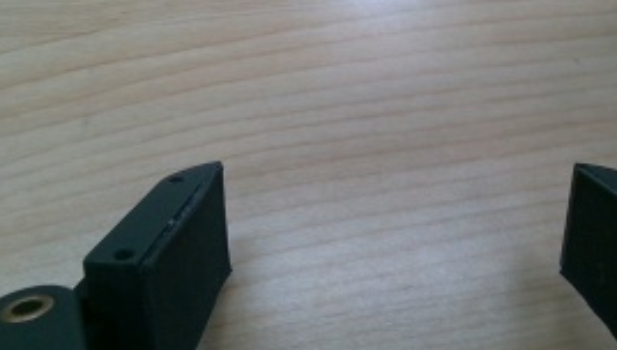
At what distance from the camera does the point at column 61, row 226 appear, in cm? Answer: 11.8
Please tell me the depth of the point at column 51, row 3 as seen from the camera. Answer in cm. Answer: 15.6
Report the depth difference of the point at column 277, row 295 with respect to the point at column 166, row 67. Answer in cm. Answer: -3.3
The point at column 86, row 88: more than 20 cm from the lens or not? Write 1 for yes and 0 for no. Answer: 0
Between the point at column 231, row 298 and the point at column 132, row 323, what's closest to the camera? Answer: point at column 132, row 323
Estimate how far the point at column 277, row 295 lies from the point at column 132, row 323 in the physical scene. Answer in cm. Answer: 4.5
